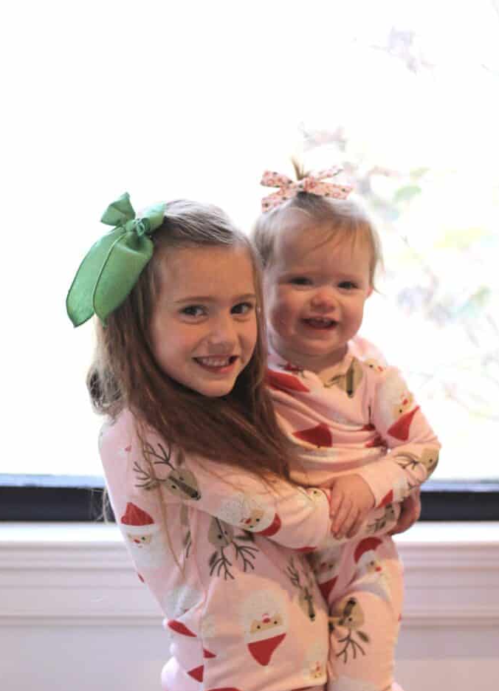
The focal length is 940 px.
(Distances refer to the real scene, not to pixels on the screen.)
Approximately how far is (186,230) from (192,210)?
0.04m

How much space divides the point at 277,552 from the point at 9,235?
761mm

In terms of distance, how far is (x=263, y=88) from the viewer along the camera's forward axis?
1.55 metres

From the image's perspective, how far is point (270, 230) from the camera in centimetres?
122

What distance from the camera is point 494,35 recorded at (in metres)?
1.53

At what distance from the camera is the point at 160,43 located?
154 cm

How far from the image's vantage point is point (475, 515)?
1.59 metres

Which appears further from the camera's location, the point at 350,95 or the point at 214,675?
the point at 350,95

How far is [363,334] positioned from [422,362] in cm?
12

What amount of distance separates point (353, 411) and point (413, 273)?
44 cm

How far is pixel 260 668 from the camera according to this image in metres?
1.12

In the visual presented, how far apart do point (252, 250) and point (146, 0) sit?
2.10ft

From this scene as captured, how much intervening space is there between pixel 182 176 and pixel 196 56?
198 millimetres

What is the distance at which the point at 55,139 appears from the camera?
1.57 metres

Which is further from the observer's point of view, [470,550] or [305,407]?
[470,550]

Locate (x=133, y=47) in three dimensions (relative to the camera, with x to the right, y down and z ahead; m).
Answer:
(-0.19, -0.49, 1.55)

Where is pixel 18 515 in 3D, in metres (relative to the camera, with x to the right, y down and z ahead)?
(-0.39, 0.29, 1.58)

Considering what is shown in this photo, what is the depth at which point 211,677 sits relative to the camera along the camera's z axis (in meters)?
1.12

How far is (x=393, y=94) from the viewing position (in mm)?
1554

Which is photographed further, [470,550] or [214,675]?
[470,550]

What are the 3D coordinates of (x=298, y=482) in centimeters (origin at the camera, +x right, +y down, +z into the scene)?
(6, 17, 118)
